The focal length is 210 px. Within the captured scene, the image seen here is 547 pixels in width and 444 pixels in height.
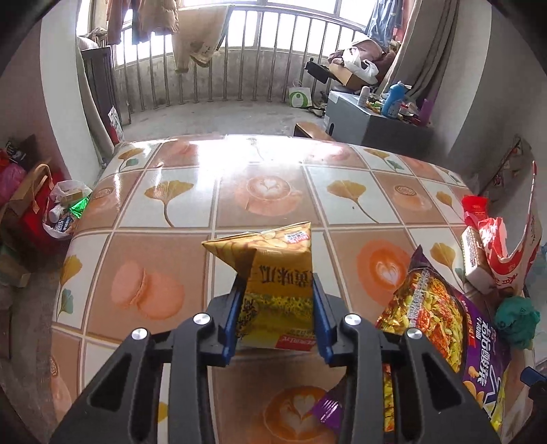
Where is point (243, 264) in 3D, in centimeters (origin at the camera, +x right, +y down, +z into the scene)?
(-1.4, 1.6, 9.8)

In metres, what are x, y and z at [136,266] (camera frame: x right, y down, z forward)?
(-0.110, 0.030, 0.142)

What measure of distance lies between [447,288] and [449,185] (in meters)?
0.256

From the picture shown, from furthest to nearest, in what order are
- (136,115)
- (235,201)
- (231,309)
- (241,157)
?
1. (136,115)
2. (241,157)
3. (235,201)
4. (231,309)

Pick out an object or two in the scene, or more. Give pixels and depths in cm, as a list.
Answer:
- tiled tabletop [164, 297]: 13.1 cm
- yellow snack bag [274, 273]: 9.3 cm

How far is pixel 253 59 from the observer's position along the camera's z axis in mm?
1488

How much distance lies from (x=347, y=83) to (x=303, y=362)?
5.132ft

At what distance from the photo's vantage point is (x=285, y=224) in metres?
0.186

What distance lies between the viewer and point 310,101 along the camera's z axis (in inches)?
69.66

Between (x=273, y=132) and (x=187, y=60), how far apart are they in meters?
1.142

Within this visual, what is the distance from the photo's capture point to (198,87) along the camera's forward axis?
161.5cm

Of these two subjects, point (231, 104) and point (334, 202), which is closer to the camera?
point (334, 202)

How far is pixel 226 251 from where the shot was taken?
0.097 meters

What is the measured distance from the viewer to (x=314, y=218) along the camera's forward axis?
195 mm

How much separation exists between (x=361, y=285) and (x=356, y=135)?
0.895 meters

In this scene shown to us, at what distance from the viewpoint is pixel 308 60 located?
153.4cm

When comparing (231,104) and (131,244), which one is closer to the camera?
(131,244)

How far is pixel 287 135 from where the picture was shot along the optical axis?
52.97 inches
